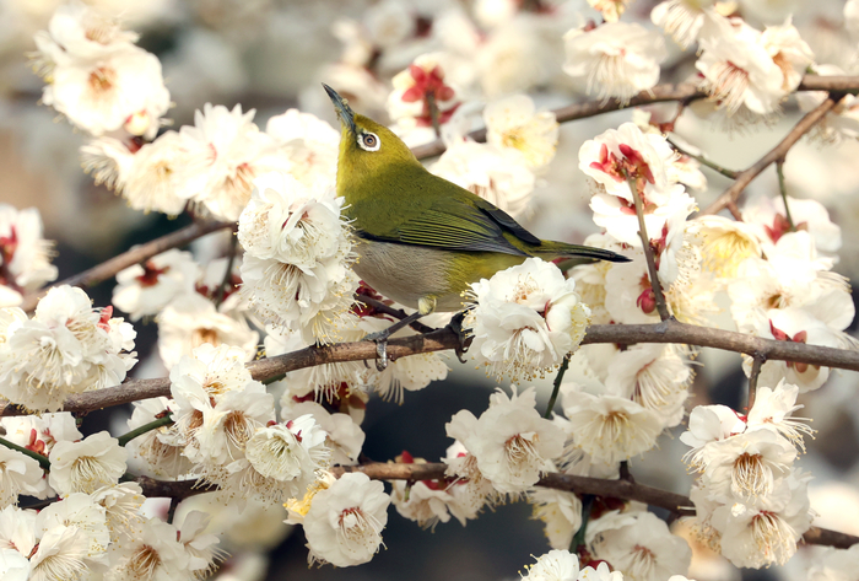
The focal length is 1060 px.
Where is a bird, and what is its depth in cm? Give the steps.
Position in the image: (426, 226)
Opposite edges: (338, 167), (627, 261)
Apparent size = √((627 - 338)² + (261 - 167)²) = 304 px
True size ≈ 9.5 cm
Depth = focal length × true size / apparent size = 1060 × 9.5 / 304 = 33.1 cm
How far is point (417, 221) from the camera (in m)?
0.333
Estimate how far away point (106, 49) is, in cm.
37.1
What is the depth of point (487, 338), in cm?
27.1
